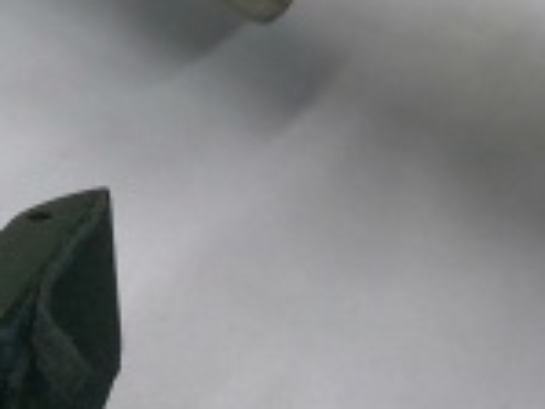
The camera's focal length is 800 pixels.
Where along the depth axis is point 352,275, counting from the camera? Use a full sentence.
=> The distance from the camera to point 352,275 is 22.2 cm.
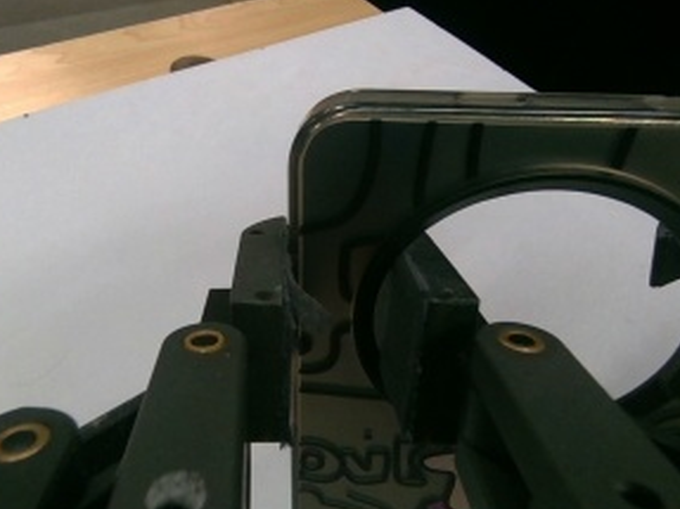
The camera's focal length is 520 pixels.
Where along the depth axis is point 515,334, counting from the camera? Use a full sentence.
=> The distance from the camera to point 515,334 is 7.7 cm.
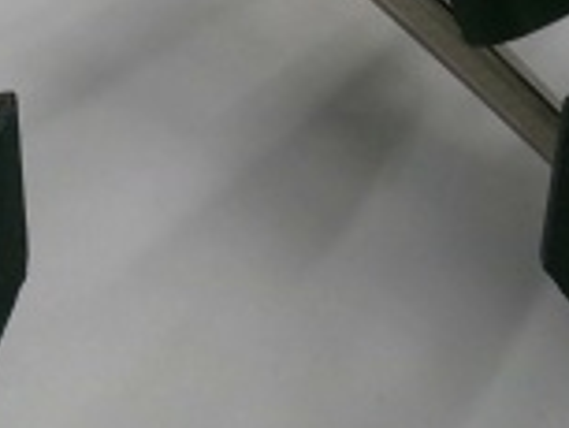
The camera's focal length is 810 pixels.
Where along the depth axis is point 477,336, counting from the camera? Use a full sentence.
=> The distance from the camera to point 477,336 is 28.4 cm.
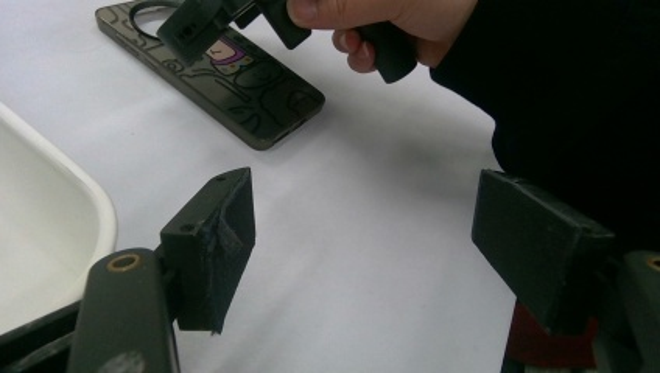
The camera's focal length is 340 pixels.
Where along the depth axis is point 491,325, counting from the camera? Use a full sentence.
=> The distance from the camera to point 491,325 is 20.2 cm.
